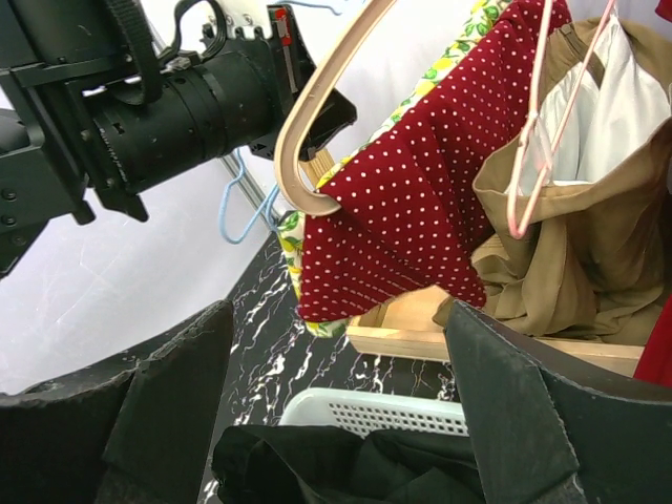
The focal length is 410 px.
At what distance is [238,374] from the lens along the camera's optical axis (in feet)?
2.421

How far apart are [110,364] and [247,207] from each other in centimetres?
98.0

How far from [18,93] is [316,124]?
0.187 metres

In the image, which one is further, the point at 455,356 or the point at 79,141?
the point at 79,141

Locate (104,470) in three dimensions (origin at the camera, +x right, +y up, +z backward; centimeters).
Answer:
(-4.1, -3.7, -7.0)

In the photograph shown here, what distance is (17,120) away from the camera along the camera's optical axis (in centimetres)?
20.8

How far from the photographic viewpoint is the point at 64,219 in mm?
704

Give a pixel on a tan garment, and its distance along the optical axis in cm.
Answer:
(588, 242), 36.5 cm

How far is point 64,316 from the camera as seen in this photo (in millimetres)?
709

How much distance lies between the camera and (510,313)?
0.481 metres

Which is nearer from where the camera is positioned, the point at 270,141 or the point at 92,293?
the point at 270,141

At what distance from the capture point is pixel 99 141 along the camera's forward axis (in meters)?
0.210

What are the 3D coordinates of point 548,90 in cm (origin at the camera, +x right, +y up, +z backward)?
(23.1, 18.4, -45.1)

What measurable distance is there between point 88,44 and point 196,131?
64 mm

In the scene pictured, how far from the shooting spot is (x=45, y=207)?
0.202 meters

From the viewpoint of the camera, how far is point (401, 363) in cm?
61.9

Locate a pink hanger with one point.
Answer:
(519,172)

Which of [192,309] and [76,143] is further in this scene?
[192,309]
